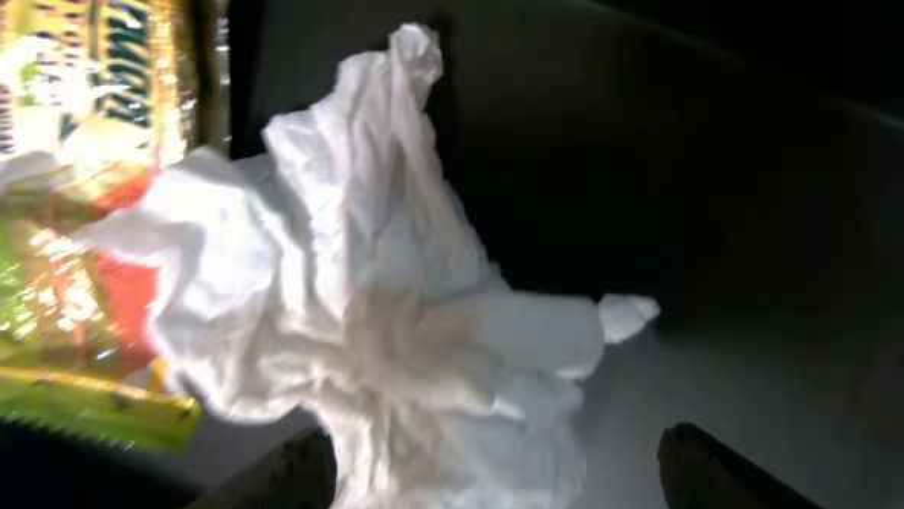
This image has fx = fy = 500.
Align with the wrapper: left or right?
Left
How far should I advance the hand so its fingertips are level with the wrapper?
0.042 m
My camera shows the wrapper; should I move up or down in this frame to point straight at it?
Up
